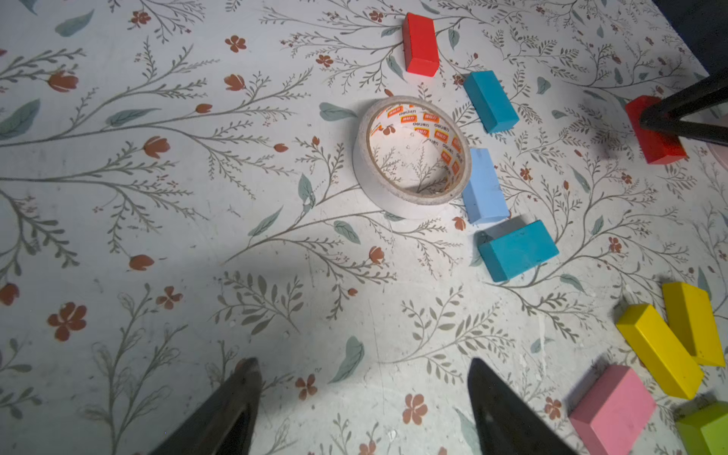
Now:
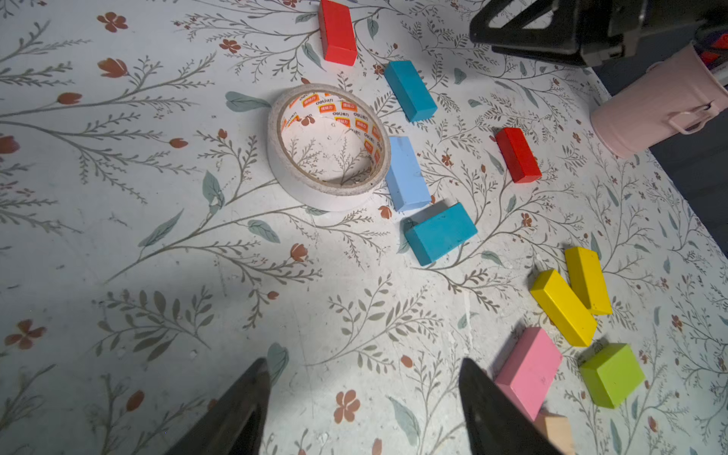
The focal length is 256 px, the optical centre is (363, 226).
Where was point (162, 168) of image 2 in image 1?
[267, 170]
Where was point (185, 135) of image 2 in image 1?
[286, 141]
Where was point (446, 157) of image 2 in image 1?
[525, 171]
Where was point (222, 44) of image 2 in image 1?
[318, 59]
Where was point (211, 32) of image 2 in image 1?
[309, 49]
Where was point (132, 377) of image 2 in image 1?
[240, 346]
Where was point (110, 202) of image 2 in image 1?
[228, 196]
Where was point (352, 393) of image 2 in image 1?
[420, 397]
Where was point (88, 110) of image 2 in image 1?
[216, 118]
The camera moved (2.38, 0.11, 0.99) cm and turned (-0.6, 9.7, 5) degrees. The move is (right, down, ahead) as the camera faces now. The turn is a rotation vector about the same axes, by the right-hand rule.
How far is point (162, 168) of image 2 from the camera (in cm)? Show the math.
In image 1: (267, 170)
Lens distortion: small
Without the rotation = (267, 170) rotated by (0.6, -9.7, -5) degrees = (208, 174)
Disparity in x = 208 - 162 = 46 px
Pixels from centre = 208 - 363 = -155 px
Depth = (focal length * move right - pixels from centre * move ahead) / disparity = (256 * 2.38 - (-155) * 0.99) / 46 = (609.28 - (-153.45)) / 46 = 762.73 / 46 = 16.6 cm
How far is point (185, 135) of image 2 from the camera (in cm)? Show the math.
In image 1: (286, 141)
Lens distortion: small
Without the rotation = (286, 141) rotated by (0.6, -9.7, -5) degrees = (227, 141)
Disparity in x = 227 - 185 = 42 px
Pixels from centre = 227 - 363 = -136 px
Depth = (focal length * move right - pixels from centre * move ahead) / disparity = (256 * 2.38 - (-136) * 0.99) / 42 = (609.28 - (-134.64)) / 42 = 743.92 / 42 = 17.7 cm
